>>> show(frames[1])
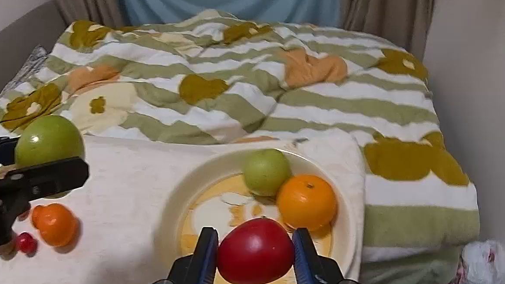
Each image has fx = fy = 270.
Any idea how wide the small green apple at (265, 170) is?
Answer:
~51 millimeters
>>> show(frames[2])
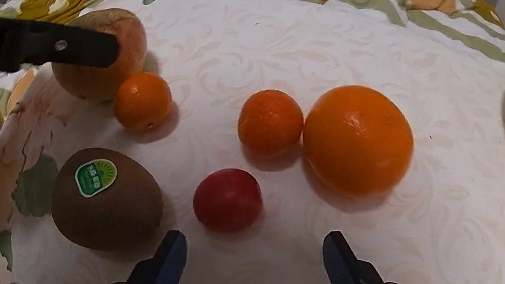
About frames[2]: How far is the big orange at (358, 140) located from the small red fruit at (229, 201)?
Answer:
~63 millimeters
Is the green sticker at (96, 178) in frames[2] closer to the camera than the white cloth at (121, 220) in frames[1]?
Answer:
Yes
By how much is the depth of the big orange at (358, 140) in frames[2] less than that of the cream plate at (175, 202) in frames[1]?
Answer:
173 millimeters
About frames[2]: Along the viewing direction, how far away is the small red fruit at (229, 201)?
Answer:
~117 millimeters
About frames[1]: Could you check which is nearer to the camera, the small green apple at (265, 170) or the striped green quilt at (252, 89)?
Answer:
The small green apple
